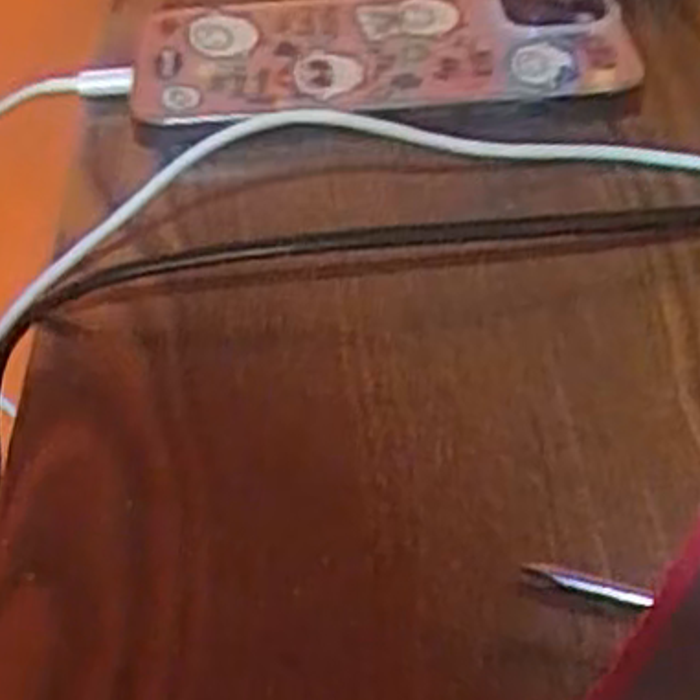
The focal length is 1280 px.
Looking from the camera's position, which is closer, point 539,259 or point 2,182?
point 539,259

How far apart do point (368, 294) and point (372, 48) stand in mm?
99

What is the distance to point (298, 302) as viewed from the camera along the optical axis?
312 millimetres

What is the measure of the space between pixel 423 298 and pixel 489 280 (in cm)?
1.6

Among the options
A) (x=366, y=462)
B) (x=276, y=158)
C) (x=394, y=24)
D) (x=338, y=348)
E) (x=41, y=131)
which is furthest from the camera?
(x=41, y=131)

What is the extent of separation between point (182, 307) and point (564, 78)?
0.123 meters

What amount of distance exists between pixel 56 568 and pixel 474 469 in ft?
0.293

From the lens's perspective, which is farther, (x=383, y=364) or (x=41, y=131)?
(x=41, y=131)

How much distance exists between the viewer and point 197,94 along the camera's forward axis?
0.360m

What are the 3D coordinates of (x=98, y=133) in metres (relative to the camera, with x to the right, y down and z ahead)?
(-0.081, -0.069, 0.411)

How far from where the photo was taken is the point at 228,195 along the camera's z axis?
35.1cm

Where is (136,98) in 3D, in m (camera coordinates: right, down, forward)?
(-0.061, -0.072, 0.368)

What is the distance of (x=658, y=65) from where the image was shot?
36.2cm

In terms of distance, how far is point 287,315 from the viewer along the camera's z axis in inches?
12.24

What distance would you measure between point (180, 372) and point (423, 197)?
8.7cm

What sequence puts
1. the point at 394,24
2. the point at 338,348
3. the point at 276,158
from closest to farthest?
1. the point at 338,348
2. the point at 276,158
3. the point at 394,24

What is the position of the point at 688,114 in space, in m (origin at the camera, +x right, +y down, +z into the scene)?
(0.090, -0.062, 0.359)

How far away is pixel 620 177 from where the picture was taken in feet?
1.127

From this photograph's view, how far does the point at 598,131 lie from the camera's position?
348 millimetres

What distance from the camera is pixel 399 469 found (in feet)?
0.891

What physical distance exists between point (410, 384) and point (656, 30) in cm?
14.6

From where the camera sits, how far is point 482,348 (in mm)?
291

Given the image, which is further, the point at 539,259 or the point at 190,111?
the point at 190,111
